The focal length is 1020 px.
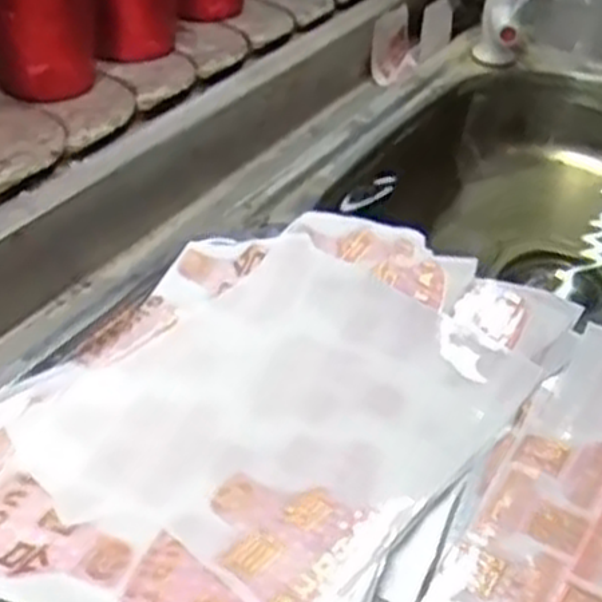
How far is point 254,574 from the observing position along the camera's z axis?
43.2cm

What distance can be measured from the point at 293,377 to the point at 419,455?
0.08m

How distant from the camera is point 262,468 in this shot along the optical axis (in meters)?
0.49

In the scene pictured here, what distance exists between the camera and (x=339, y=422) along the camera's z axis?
1.682 ft

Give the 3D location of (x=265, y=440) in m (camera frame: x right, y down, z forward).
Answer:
(-0.017, 0.068, 0.501)

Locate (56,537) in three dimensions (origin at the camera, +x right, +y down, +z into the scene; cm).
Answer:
(-10.4, 10.0, 44.4)

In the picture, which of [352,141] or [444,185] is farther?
[444,185]

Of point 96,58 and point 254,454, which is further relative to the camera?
point 96,58

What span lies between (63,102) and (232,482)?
1.308 ft

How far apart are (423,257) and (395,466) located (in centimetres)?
15.5

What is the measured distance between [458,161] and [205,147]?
37.0 cm

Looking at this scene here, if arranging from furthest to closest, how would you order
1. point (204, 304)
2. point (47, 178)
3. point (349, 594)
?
1. point (47, 178)
2. point (204, 304)
3. point (349, 594)

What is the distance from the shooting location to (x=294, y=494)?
47.4 centimetres

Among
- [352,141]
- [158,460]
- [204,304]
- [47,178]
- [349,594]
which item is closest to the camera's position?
[349,594]

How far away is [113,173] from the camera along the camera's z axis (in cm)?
71.3

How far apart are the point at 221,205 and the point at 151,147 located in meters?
0.09

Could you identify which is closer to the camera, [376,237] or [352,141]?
[376,237]

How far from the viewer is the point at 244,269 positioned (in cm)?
62.3

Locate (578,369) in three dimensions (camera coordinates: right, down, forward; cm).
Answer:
(14.6, 3.6, 53.6)

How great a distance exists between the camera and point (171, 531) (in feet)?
1.49

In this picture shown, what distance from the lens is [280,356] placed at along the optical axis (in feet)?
1.82

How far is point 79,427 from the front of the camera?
0.50m
